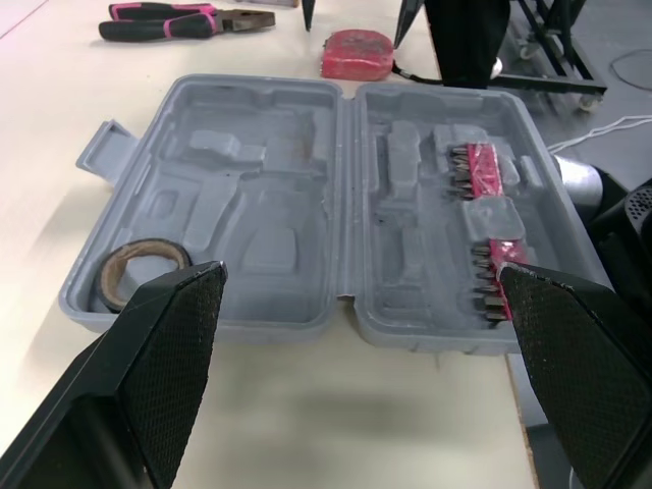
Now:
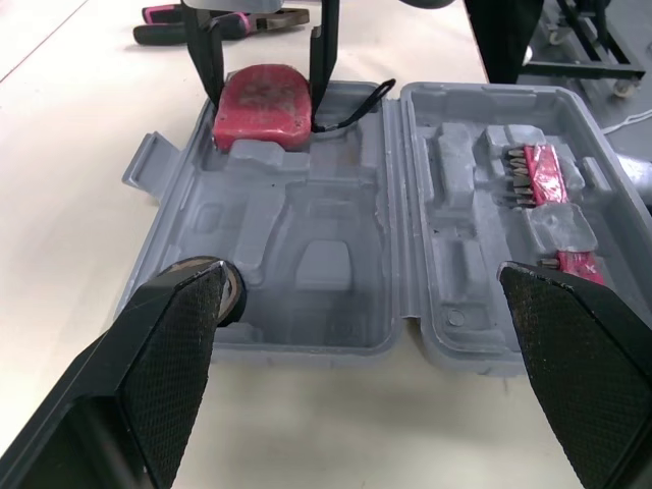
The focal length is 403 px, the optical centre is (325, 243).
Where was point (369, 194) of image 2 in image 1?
[318, 184]
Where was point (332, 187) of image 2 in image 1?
[285, 178]
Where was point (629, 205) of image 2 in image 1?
[556, 199]
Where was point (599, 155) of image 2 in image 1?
[535, 154]
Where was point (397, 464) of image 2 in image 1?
[328, 431]
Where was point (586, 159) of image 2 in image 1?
[523, 157]
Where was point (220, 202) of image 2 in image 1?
[175, 189]
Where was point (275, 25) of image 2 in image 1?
[241, 27]
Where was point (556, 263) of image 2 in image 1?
[487, 250]
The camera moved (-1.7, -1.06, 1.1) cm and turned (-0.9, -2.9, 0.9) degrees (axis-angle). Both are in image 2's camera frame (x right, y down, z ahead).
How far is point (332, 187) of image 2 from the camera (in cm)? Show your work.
In image 1: (285, 178)
Lens distortion: small
With the camera's turn undone = (285, 178) rotated by (0.9, 2.9, -0.9) degrees = (304, 172)
Parallax in x = 304 − 332 = -28 px
Pixels from centre = 304 − 325 = -21 px
Depth = (focal length × move right − pixels from centre × move ahead) ÷ parallax = (403 × (-1.7) − (-21) × 1.1) ÷ (-28) = (-685.1 − (-23.1)) ÷ (-28) = -662 ÷ (-28) = 23.6 cm
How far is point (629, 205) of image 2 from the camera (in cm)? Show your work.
In image 1: (556, 199)
Lens distortion: small
With the camera's turn undone = (556, 199) rotated by (0.9, 2.9, -0.9) degrees = (584, 187)
Parallax in x = 584 − 629 = -45 px
Pixels from centre = 584 − 325 = 259 px
Depth = (focal length × move right − pixels from centre × move ahead) ÷ parallax = (403 × (-1.7) − 259 × 1.1) ÷ (-45) = (-685.1 − 284.9) ÷ (-45) = -970 ÷ (-45) = 21.6 cm
